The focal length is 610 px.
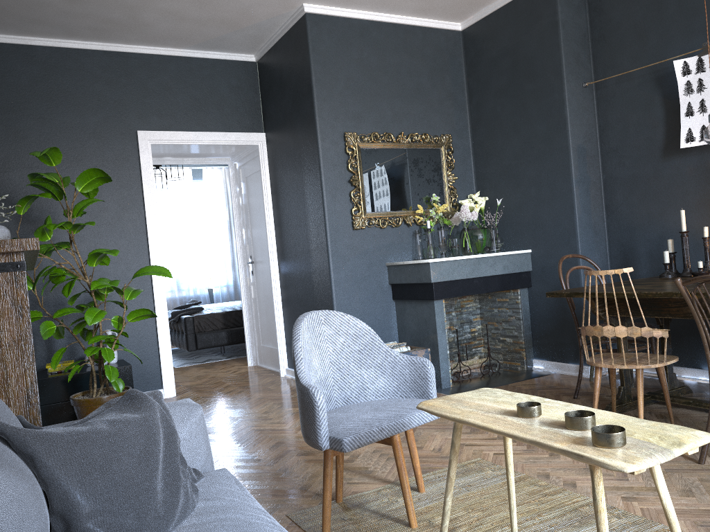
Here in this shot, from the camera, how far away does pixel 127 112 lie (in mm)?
5172

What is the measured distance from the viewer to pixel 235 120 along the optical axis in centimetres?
561

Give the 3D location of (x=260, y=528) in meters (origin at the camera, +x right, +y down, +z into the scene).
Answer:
(-0.22, 0.60, 1.45)

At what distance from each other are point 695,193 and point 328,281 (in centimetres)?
261

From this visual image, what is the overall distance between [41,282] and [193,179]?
561 cm

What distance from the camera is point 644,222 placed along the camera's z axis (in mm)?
4348

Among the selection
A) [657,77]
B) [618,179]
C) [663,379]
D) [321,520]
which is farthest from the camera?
[618,179]

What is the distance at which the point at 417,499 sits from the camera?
2.53m

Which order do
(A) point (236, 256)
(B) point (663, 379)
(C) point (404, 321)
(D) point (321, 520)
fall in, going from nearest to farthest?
(D) point (321, 520) → (B) point (663, 379) → (C) point (404, 321) → (A) point (236, 256)

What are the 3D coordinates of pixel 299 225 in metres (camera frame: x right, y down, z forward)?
(-0.47, -0.43, 5.21)

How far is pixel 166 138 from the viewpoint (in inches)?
208

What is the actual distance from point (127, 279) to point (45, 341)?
0.78m

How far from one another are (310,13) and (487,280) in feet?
8.10

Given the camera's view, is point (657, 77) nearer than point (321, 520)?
No

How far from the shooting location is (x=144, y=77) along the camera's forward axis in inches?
207

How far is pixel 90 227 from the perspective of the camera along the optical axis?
501 cm

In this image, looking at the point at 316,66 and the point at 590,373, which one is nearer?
the point at 590,373

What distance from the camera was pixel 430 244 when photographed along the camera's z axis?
196 inches

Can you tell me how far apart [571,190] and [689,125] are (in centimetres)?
88

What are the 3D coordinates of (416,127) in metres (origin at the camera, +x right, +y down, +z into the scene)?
(0.52, -1.25, 5.18)

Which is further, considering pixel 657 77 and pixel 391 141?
pixel 391 141

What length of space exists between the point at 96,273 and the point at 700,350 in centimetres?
454

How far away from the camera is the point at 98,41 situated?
5.03 metres
